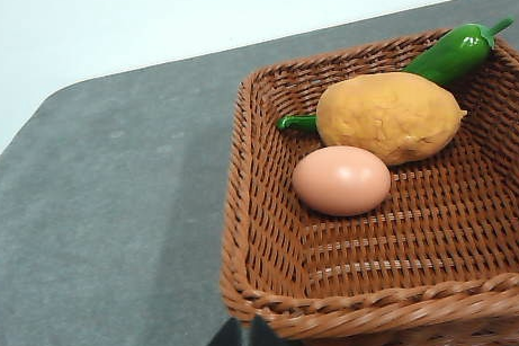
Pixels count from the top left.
Comparing the glossy green chili pepper with the pinkish egg, the object at greater depth is the glossy green chili pepper.
The pinkish egg at (340, 180) and the orange-yellow lumpy fruit at (390, 115) sit about fifty-eight millimetres from each other.
A gripper closing on the pinkish egg needs an opening of about fifty-nine millimetres.
